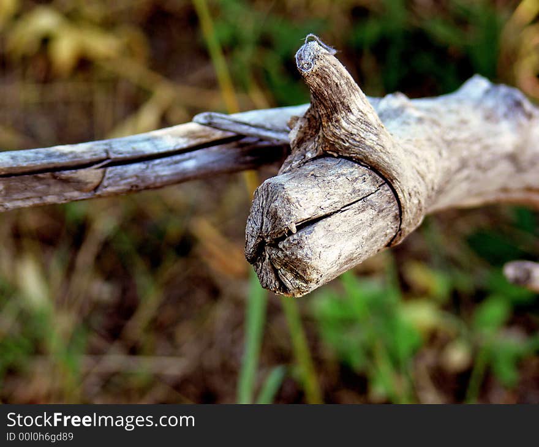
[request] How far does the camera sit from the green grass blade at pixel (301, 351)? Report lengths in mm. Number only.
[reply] 367
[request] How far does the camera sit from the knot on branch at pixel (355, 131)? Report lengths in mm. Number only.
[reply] 263
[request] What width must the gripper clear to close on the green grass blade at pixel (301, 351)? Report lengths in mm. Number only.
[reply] 7
